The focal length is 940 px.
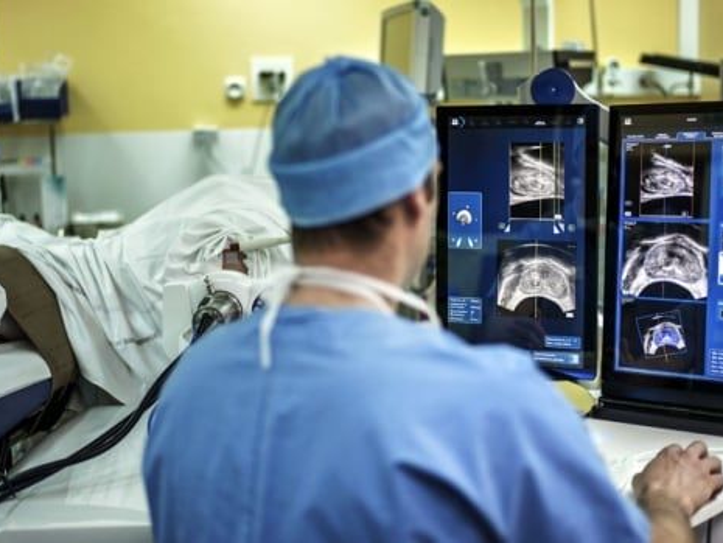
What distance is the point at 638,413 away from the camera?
1617 millimetres

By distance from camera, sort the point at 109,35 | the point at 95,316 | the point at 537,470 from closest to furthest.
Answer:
1. the point at 537,470
2. the point at 95,316
3. the point at 109,35

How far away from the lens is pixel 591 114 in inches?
63.9

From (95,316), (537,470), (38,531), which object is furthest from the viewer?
(95,316)

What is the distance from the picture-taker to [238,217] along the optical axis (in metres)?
2.29

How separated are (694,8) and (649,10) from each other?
7.6 inches

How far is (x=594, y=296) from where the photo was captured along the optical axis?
5.42ft

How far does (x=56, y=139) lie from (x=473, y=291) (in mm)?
3068

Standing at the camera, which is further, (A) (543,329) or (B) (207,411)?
(A) (543,329)

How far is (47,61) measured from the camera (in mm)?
4163

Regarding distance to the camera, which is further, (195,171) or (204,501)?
(195,171)

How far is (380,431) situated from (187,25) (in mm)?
3678

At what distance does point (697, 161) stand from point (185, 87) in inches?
121

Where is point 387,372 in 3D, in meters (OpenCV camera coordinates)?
(0.02, 0.09, 0.85)

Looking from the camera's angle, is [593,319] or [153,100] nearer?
[593,319]

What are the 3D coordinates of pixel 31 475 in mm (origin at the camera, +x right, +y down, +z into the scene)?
(-565, 349, 1602)

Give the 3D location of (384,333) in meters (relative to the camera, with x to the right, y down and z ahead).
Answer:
(0.02, 0.06, 0.89)

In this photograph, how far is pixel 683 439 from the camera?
5.06ft

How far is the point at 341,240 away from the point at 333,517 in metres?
0.26

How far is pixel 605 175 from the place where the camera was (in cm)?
172

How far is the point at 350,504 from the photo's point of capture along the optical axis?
0.84m

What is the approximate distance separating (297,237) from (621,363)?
2.92ft

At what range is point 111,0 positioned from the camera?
13.7 ft
